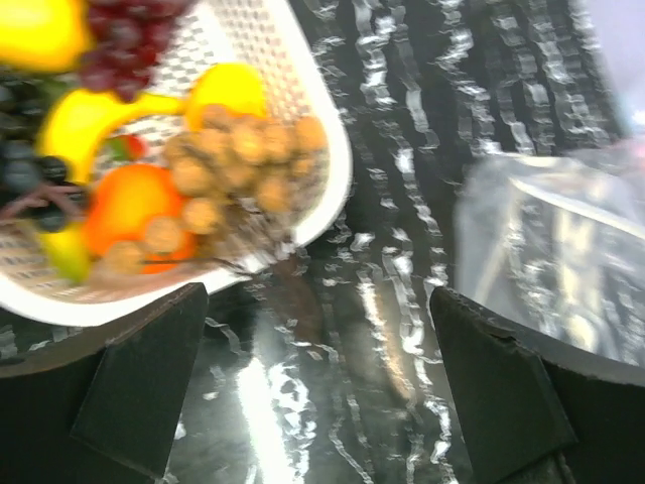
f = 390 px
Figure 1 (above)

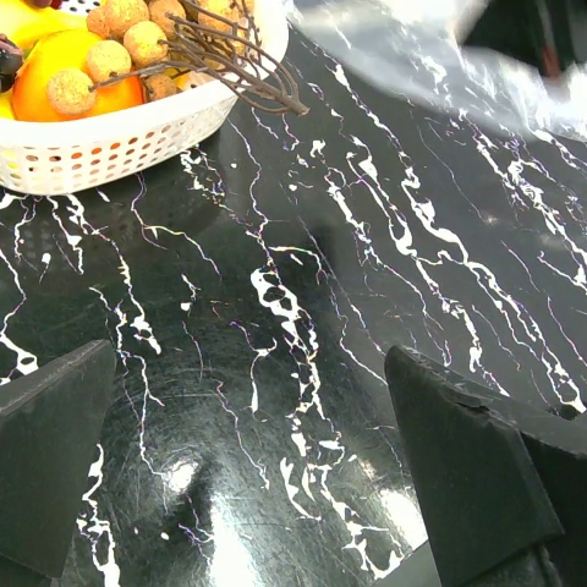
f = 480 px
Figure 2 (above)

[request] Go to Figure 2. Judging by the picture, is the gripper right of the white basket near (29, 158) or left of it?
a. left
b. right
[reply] b
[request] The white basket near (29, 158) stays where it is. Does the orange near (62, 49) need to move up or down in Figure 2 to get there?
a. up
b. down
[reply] b
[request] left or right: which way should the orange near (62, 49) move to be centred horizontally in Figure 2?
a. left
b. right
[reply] b
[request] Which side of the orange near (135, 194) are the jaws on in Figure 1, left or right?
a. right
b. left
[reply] a
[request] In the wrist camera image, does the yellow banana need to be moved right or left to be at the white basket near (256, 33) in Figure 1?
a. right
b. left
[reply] a
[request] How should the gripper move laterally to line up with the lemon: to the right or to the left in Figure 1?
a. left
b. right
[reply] a
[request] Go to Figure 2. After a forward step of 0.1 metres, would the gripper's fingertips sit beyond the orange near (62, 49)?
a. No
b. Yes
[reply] a
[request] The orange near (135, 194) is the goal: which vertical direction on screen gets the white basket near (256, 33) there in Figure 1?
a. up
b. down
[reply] b
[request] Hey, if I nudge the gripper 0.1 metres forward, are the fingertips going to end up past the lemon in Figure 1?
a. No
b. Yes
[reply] a
